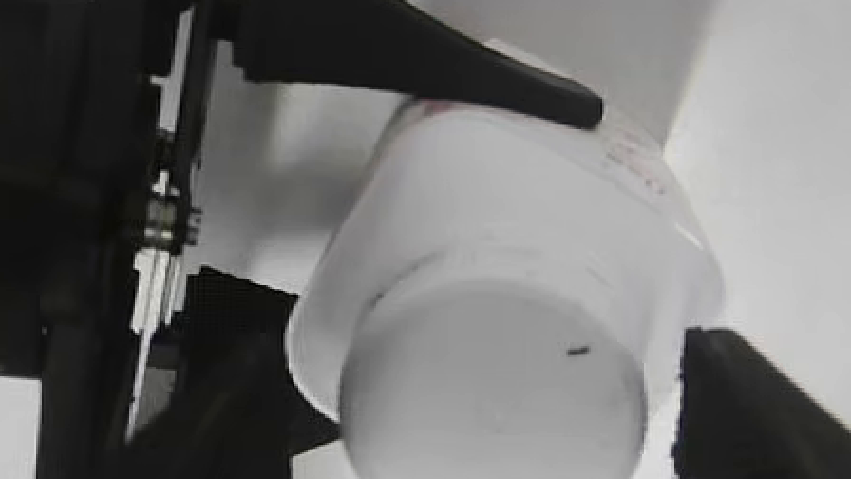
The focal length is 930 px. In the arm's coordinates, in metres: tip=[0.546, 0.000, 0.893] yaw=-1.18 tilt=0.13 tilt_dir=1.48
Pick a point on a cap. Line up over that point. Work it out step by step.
Cap: at (494, 419)
Going straight down, the gripper lands at: (485, 402)
Offset right in the picture ≈ 0.002 m
Offset up in the picture ≈ 0.005 m
Picture right, in the arm's axes = (cos(yaw), sin(yaw)) = (cos(-1.18), sin(-1.18)) = (0.381, -0.925)
Picture up, in the arm's axes = (-sin(yaw), cos(yaw)) = (0.925, 0.381)
Move = offset right × picture right + offset up × picture up = 0.002 × (0.381, -0.925) + 0.005 × (0.925, 0.381) = (0.005, 0.000) m
Target = tip + move = (0.546, 0.000) + (0.005, 0.000) = (0.551, 0.000) m
Distance to move = √(0.005² + 0.000²) = 0.005 m
Lined up to begin with (within 0.02 m)? 0.005 < 0.02, so yes
